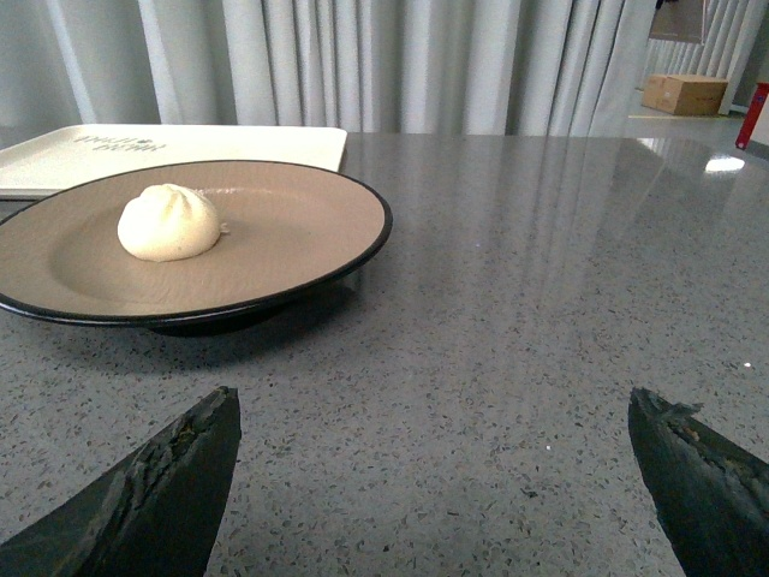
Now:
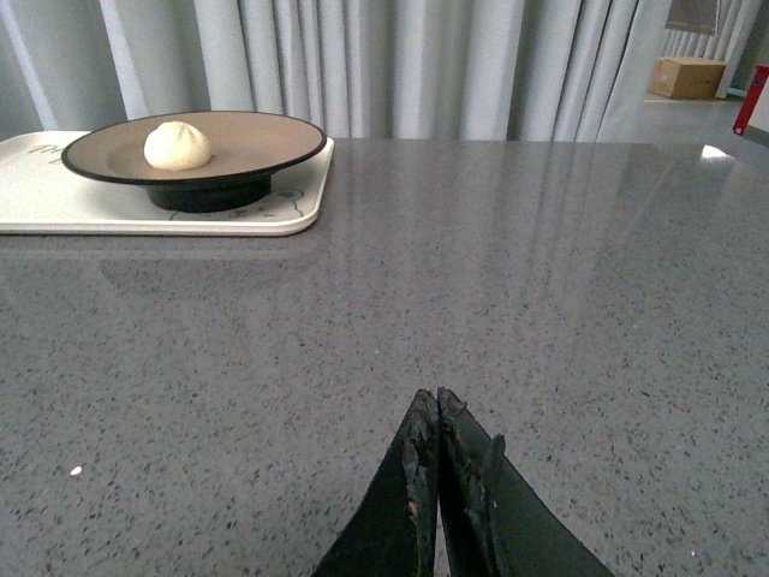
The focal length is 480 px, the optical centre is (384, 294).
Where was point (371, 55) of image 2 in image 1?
[382, 57]
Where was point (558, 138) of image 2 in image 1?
[553, 133]
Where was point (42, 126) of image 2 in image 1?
[83, 121]
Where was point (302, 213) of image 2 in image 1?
hidden
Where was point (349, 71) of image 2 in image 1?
[361, 70]
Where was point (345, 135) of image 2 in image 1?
[357, 128]
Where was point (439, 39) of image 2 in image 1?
[443, 41]
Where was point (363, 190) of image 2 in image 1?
[374, 171]
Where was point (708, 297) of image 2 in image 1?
[675, 248]
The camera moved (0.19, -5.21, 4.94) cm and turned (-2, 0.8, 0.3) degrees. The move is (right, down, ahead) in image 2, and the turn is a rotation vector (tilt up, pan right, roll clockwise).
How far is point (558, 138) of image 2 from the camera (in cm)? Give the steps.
Same point in image 1: (553, 133)
Lens distortion: small
Corrected for the turn = (553, 133) rotated by (2, -0.8, -0.3) degrees = (547, 114)
Parallax in y = 114 - 138 = -24 px
Pixels from centre = 114 - 294 = -180 px
Depth = (focal length × move down - pixels from centre × move ahead) / parallax = (480 × (-5.21) - (-180) × 4.94) / (-24) = (-2500.8 - (-889.2)) / (-24) = -1611.6 / (-24) = 67.1 cm
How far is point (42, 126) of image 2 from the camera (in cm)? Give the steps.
Same point in image 1: (83, 121)
Lens distortion: small
Corrected for the turn = (83, 121) rotated by (2, -0.8, -0.3) degrees = (68, 102)
Parallax in x = 68 - 42 = 26 px
Pixels from centre = 68 - 384 = -316 px
Depth = (focal length × move right - pixels from centre × move ahead) / parallax = (480 × 0.19 - (-316) × 4.94) / 26 = (91.2 - (-1561.04)) / 26 = 1652.24 / 26 = 63.5 cm
